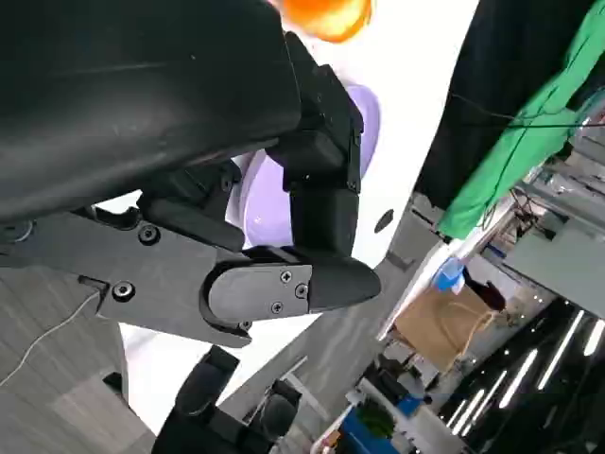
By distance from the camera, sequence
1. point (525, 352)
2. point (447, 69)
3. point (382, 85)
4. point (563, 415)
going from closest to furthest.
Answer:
point (382, 85) → point (447, 69) → point (563, 415) → point (525, 352)

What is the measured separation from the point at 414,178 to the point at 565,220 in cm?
91.2

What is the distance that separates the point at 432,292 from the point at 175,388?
3.565 ft

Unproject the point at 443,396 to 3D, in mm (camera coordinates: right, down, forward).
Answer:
(2083, 2584, 5655)

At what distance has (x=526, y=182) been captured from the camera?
1320mm

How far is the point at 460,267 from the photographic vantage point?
1.290 m

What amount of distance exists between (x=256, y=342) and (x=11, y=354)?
3.141 feet

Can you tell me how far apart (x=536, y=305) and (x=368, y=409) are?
291.0cm

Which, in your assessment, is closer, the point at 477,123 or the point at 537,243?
the point at 477,123

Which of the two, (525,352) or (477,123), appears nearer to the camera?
(477,123)

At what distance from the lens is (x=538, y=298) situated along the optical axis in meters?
5.305

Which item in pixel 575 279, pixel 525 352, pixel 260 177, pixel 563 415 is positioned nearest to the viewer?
pixel 260 177

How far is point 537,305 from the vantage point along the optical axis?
533.5 cm

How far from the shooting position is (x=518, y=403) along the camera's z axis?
15.858ft

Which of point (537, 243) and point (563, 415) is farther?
point (563, 415)

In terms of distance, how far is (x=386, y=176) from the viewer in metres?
0.596

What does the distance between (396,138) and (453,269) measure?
0.860 m

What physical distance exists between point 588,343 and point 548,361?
0.550 m

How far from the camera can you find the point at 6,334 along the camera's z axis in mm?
1047

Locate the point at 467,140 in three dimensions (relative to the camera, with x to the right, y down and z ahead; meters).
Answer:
(0.337, -0.186, 0.781)

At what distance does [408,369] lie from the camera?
17.742ft

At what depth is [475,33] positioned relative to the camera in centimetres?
65.4

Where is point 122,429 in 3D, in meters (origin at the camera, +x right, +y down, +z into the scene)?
(-0.945, 1.032, 1.880)
